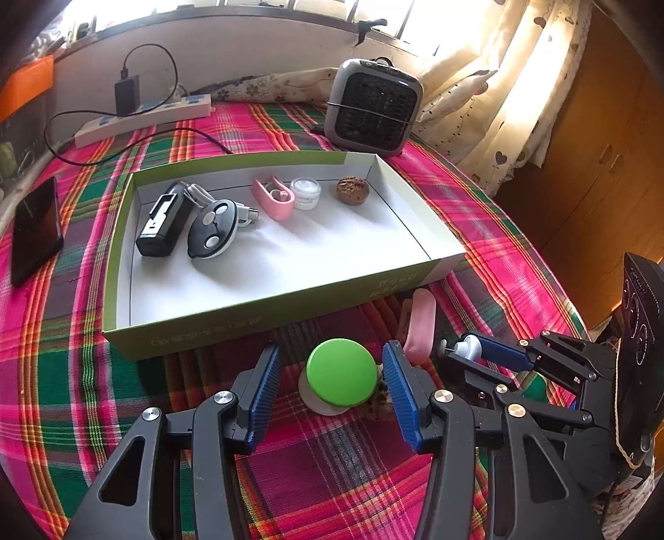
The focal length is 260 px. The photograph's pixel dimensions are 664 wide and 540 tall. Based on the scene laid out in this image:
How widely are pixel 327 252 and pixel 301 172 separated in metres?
0.094

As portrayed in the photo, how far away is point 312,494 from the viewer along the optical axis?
95 mm

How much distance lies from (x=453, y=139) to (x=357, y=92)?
0.550 metres

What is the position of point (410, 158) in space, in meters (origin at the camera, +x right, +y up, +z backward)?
(0.131, 0.207, -0.377)

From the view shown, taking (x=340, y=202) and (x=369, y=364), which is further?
(x=340, y=202)

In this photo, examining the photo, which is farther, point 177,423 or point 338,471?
point 338,471

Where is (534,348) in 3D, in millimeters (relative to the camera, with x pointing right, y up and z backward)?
(140, -46, -132)

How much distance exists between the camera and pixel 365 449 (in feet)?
0.381

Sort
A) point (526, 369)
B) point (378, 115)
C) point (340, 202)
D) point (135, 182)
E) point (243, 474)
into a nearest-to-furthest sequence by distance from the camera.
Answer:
point (243, 474) → point (526, 369) → point (135, 182) → point (340, 202) → point (378, 115)

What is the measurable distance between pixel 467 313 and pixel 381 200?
14.1 cm

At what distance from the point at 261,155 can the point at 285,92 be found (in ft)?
1.046

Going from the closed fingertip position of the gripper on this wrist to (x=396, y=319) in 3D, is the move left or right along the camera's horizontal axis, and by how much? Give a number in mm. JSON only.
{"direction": "right", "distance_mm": 45}

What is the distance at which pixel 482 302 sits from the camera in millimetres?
208

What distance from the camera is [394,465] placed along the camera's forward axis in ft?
0.368

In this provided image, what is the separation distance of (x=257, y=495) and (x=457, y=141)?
0.870 metres

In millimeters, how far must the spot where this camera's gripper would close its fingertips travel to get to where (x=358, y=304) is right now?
45

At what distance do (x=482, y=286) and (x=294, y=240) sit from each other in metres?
0.184

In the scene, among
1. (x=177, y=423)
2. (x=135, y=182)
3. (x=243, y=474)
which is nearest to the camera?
(x=177, y=423)

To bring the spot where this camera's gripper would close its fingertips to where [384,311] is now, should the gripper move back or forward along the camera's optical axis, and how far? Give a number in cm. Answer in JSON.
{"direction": "forward", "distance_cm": 4.2}

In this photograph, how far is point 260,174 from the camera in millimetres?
209

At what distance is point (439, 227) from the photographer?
0.200 m

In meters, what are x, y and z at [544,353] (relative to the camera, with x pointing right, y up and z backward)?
(0.145, -0.048, -0.124)

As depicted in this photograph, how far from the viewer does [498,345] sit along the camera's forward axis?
14.5 cm

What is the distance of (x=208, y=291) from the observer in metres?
0.146

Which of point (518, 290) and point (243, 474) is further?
point (518, 290)

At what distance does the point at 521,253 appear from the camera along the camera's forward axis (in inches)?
11.67

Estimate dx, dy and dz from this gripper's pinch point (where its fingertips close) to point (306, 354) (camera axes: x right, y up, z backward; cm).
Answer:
(-1.5, -0.6, -1.1)
